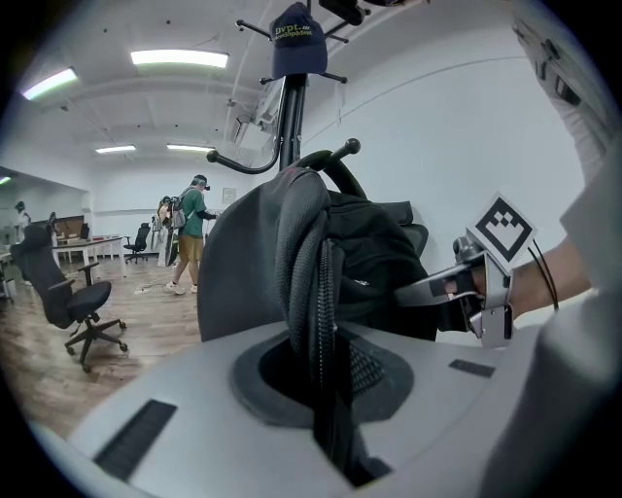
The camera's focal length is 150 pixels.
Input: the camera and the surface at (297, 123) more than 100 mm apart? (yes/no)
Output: yes
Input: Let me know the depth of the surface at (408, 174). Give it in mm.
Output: The surface at (408, 174) has a depth from the camera of 818 mm.
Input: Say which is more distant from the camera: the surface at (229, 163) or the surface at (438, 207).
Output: When the surface at (229, 163) and the surface at (438, 207) are compared by camera distance, the farther is the surface at (438, 207).
